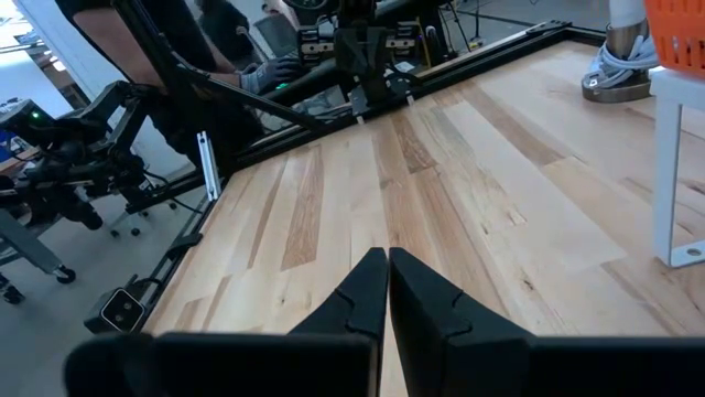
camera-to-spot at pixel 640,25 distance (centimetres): 40.1
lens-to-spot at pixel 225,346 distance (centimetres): 3.4
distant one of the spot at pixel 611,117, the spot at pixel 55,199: spot at pixel 55,199
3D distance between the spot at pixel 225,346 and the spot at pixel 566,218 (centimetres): 34.4
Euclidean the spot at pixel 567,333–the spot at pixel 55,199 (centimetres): 77.1
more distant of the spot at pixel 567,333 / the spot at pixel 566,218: spot at pixel 566,218
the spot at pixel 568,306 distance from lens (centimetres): 24.9
